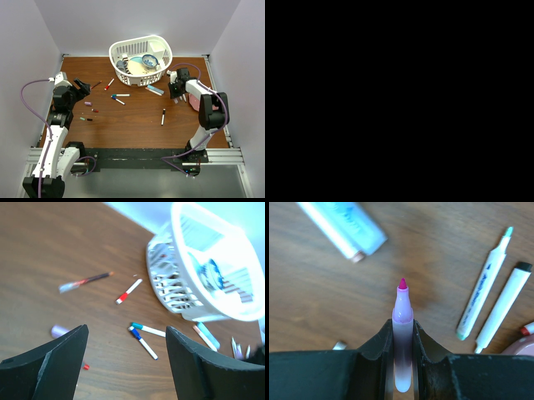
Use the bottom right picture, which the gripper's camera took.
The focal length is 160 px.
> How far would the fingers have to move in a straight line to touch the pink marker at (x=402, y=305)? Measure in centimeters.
~4.6 cm
